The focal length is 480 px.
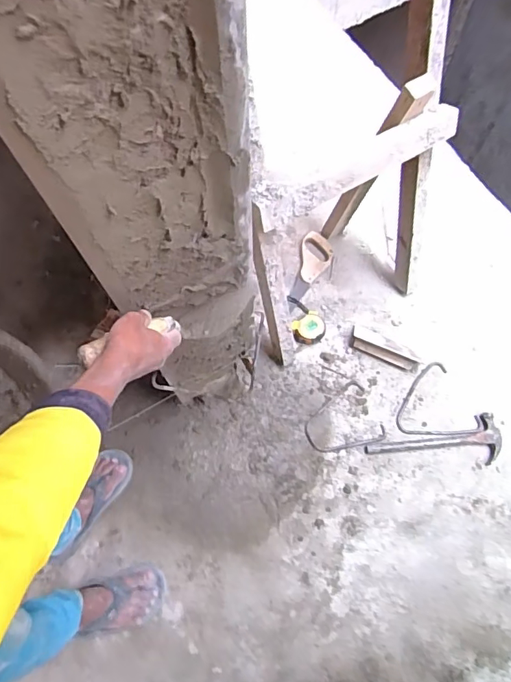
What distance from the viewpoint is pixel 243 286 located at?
720 mm

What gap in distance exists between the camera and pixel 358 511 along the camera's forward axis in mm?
1110

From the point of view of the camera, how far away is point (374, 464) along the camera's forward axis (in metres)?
1.147

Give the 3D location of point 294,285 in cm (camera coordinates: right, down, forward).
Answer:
(10.6, -14.9, 129.9)

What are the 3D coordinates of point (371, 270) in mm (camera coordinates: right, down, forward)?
(325, -197, 1337)

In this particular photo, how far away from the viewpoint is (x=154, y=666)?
1011 millimetres

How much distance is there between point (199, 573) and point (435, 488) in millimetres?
574

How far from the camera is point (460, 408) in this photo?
1185mm

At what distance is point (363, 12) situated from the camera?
198.0cm

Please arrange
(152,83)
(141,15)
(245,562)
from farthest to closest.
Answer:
(245,562)
(152,83)
(141,15)

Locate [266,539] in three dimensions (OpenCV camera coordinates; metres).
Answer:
(0.026, 0.450, 1.089)

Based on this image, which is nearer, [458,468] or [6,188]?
[458,468]

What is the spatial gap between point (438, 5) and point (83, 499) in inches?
45.81

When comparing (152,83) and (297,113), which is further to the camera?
(297,113)

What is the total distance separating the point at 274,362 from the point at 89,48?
0.956 meters

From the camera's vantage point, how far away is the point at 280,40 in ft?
5.455

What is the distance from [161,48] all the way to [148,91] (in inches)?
1.40

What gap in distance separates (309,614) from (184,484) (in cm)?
39.0

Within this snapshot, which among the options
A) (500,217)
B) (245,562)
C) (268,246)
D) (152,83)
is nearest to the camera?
(152,83)

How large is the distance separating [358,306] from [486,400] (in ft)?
1.300

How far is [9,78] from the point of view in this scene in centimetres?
30.2

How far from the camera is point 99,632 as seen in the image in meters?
1.029

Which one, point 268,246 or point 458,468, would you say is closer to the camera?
point 268,246
